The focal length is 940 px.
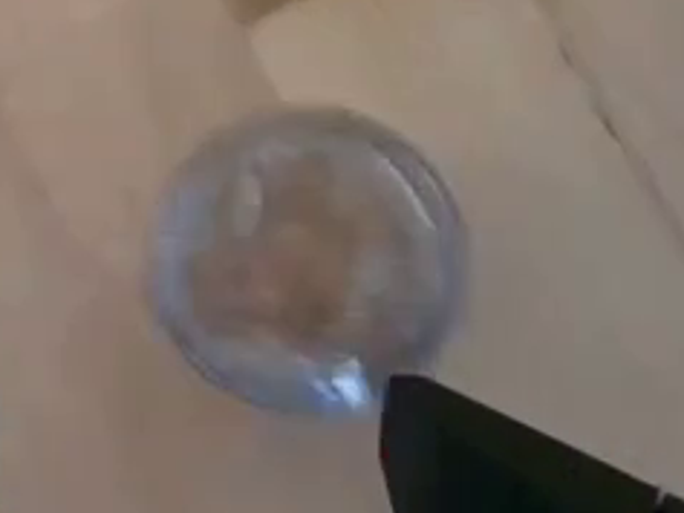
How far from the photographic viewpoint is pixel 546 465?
0.287ft

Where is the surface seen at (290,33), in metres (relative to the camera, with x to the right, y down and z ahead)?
(-0.010, -0.041, 0.173)

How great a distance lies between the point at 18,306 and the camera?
0.174 metres

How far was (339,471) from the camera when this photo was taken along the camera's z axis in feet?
0.563

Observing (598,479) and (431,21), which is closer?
(598,479)

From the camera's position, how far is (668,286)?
170 mm

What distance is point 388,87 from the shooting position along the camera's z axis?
172 millimetres

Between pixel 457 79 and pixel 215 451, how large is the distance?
0.079 meters

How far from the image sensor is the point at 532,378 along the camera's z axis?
17.1 cm

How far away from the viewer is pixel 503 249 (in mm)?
171

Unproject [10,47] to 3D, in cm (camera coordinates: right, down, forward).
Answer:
(-6.4, -4.1, 17.5)

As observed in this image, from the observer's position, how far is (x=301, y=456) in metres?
0.172

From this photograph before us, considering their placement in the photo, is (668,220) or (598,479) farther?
(668,220)

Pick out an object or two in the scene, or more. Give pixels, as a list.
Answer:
- clear round jar [307,257]

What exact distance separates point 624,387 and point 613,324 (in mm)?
11

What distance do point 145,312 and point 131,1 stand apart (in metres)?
0.059

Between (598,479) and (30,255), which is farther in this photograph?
(30,255)
